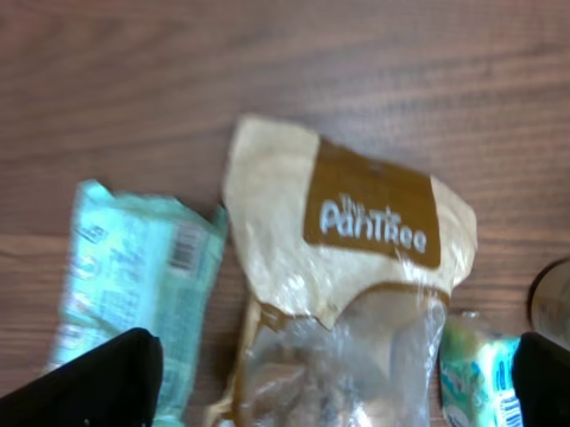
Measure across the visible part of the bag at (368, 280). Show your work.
Actual size ≈ 10.5 cm
Opposite edges: (246, 272), (453, 287)
Apparent size = √((453 - 246)² + (287 - 272)²) = 208 px
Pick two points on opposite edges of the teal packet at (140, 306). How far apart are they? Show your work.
Actual size ≈ 7.2 cm
Opposite edges: (64, 290), (204, 320)
Apparent size = √((204 - 64)² + (320 - 290)²) = 143 px
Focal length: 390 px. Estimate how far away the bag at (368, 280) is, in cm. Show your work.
Distance = focal length · actual size / apparent size = 390 · 10.5 / 208 = 19.7 cm
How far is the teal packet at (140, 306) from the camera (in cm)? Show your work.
Distance = focal length · actual size / apparent size = 390 · 7.2 / 143 = 19.6 cm
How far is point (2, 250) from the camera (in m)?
0.217
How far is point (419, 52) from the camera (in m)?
0.238
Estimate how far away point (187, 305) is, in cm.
20.7
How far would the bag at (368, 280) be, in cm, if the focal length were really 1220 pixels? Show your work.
Distance = focal length · actual size / apparent size = 1220 · 10.5 / 208 = 61.6 cm
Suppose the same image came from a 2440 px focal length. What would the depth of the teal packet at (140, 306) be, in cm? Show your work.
Distance = focal length · actual size / apparent size = 2440 · 7.2 / 143 = 122.9 cm
